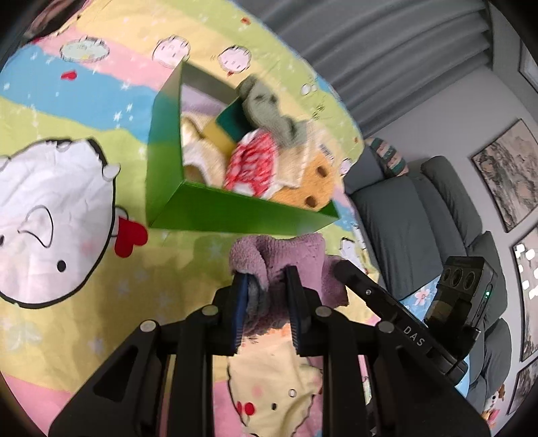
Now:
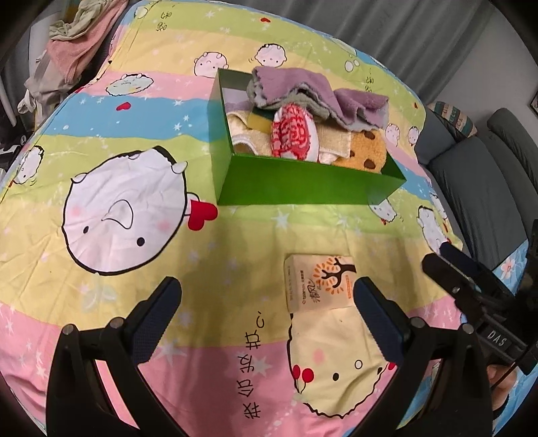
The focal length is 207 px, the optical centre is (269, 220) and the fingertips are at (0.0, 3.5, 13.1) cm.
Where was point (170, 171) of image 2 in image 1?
[99, 175]
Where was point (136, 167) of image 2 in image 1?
[63, 162]
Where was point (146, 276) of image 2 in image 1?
[71, 312]
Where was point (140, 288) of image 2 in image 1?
[64, 327]
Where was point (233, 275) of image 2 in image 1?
[165, 313]
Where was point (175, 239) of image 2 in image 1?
[100, 267]
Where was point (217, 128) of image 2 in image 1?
[163, 130]
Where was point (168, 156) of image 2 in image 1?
[100, 154]
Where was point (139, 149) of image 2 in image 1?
[70, 137]
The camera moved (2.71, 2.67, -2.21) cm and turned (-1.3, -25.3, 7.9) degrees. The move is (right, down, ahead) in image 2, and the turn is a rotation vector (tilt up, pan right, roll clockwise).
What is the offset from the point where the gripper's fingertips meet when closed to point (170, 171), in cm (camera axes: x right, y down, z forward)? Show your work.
Same point in image 1: (99, 175)
Lens distortion: too large to triangulate
Depth by eye ~ 20.1 cm
Right of the camera ~ -10.8 cm
Down from the camera ~ -5.2 cm
Offset = (right, down, depth) - fingertips = (-10.8, -5.2, 20.1) - (0.0, 3.5, 13.1) = (-10.8, -8.7, 7.0) cm
Between the fingers? no
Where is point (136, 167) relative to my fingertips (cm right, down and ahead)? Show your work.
Same point in image 1: (63, 162)
Lens distortion: too large to triangulate
Depth by eye ~ 18.8 cm
Right of the camera ~ -14.7 cm
Down from the camera ~ -5.8 cm
Offset = (right, down, depth) - fingertips = (-14.7, -5.8, 18.8) - (0.0, 3.5, 13.1) = (-14.7, -9.3, 5.7) cm
Between the fingers? no
